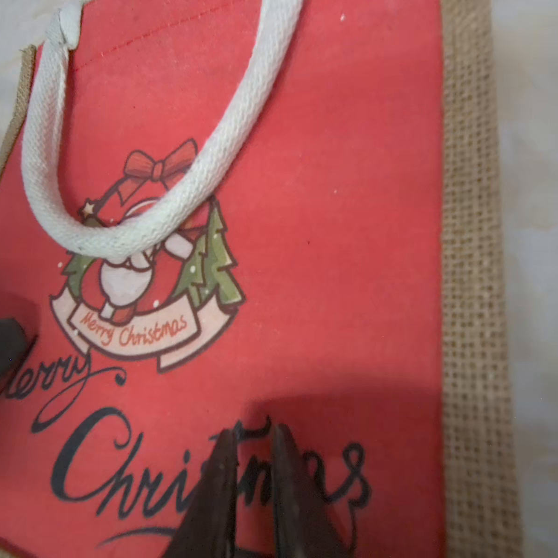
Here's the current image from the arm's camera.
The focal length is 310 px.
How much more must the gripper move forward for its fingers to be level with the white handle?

2.4 inches

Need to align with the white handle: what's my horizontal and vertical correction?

Left by 2.4 inches, up by 1.5 inches

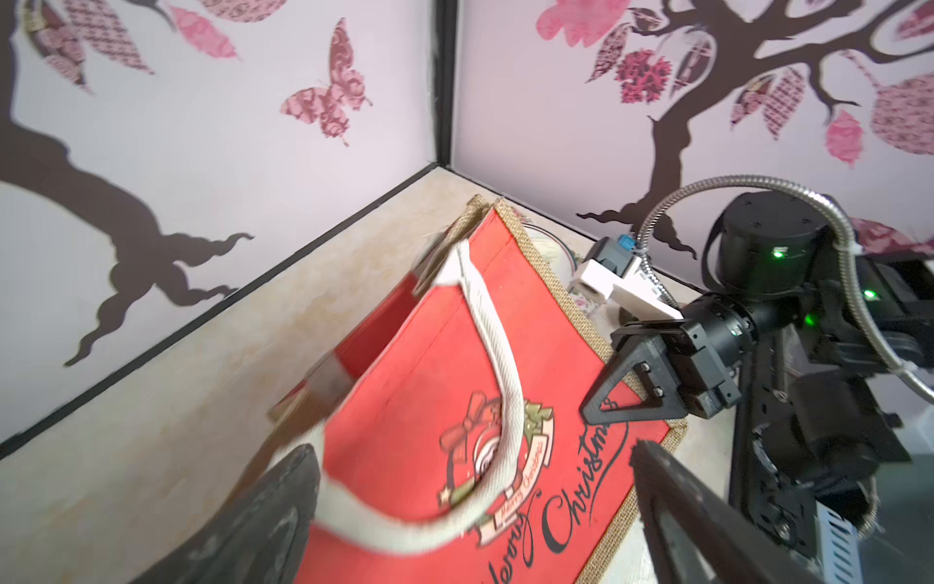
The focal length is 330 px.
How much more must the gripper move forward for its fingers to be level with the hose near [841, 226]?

6.2 inches

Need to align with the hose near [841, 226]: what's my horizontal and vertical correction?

Right by 10.2 inches, up by 0.6 inches

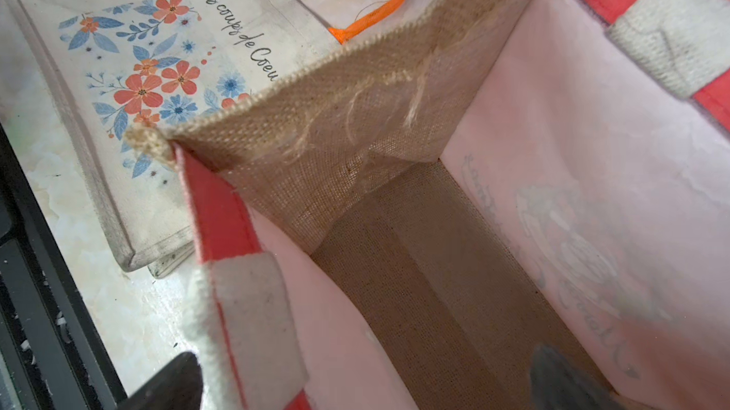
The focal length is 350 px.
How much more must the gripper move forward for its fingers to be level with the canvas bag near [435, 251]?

7.7 inches

